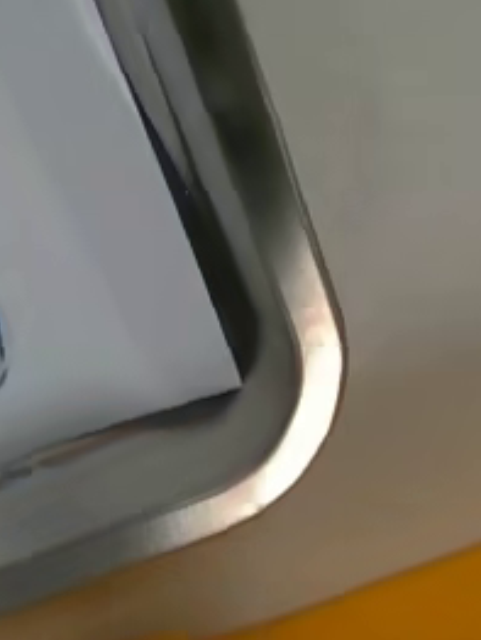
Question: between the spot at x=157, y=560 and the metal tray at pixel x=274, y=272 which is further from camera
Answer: The spot at x=157, y=560.

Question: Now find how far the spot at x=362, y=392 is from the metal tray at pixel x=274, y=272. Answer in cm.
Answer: 5.9 cm.

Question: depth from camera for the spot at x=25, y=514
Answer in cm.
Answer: 21.2 cm.

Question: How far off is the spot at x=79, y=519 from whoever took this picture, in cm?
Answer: 20.7 cm.

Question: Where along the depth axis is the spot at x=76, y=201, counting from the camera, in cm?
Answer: 20.4 cm.

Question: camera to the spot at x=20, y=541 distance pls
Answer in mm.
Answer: 206 mm.

